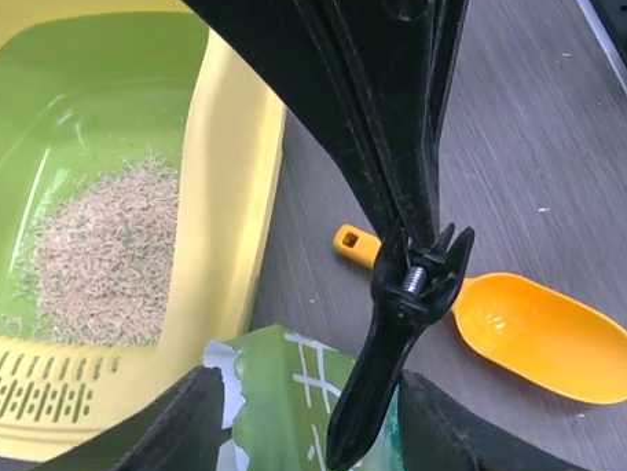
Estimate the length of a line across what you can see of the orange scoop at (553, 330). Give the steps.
Actual size ≈ 5.8 cm
Endpoints: (529, 379), (570, 298)
Size in pixels = √((570 - 529)² + (379 - 298)²) = 91 px
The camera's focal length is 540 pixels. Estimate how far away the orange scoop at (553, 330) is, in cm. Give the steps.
Distance from the camera = focal length · actual size / size in pixels = 540 · 5.8 / 91 = 34.4 cm
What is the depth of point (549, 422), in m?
0.373
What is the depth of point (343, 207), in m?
0.448
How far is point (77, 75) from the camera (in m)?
0.494
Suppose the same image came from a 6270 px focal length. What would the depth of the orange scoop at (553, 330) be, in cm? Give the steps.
Distance from the camera = focal length · actual size / size in pixels = 6270 · 5.8 / 91 = 399.6 cm
